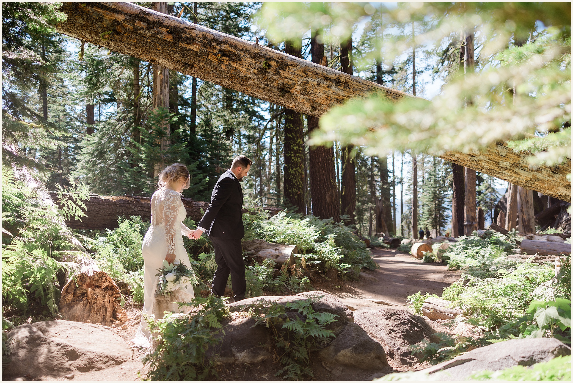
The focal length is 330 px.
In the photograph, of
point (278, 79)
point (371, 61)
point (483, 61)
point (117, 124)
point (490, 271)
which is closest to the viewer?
point (371, 61)

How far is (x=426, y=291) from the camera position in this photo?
24.8 ft

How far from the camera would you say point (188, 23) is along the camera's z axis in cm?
432

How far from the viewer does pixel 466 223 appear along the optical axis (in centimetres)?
1445

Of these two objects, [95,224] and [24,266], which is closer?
[24,266]

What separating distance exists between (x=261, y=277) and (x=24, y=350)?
11.8ft

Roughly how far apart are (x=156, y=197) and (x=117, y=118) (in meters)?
11.6

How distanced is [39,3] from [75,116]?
2639 cm

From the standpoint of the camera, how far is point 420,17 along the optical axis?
6.79 ft

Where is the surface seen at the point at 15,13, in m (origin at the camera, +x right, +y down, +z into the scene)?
(-2.96, -1.94, 3.56)

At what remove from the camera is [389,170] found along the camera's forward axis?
110 feet

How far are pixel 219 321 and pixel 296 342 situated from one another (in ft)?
2.73

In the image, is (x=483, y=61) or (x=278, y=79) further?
(x=483, y=61)

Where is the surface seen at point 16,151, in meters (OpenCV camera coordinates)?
(-3.48, -0.51, 4.19)

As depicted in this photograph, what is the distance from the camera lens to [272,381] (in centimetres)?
294

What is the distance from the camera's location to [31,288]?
4.35m

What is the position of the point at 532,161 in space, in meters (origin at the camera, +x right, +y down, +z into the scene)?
(1.56, -0.19, 2.06)

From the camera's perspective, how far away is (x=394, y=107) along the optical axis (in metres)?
1.79

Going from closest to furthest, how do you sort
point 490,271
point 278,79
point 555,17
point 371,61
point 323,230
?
point 555,17
point 371,61
point 278,79
point 490,271
point 323,230

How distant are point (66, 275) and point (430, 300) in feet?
19.2

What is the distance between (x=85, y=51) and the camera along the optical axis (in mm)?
12641

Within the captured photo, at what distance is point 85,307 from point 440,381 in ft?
15.1

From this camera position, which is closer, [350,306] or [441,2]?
[441,2]
